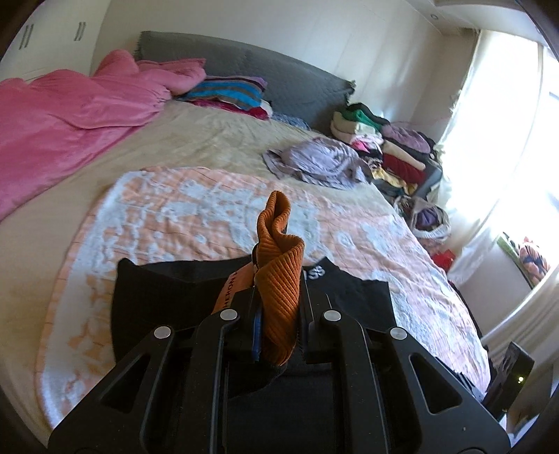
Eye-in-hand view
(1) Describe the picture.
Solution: A black gripper reaches over a bed where a black garment and a rust-orange cloth lie on a patterned sheet, with a pink blanket to the left, piles of clothes near the headboard and sheer white curtains on the right.
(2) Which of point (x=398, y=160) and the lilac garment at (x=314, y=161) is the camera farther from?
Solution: point (x=398, y=160)
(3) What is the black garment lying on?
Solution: The black garment is lying on a patterned cloth spread over the bed.
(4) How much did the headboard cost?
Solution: I can't tell the headboard's price from a photo.
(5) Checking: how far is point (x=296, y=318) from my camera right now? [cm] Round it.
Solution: 8
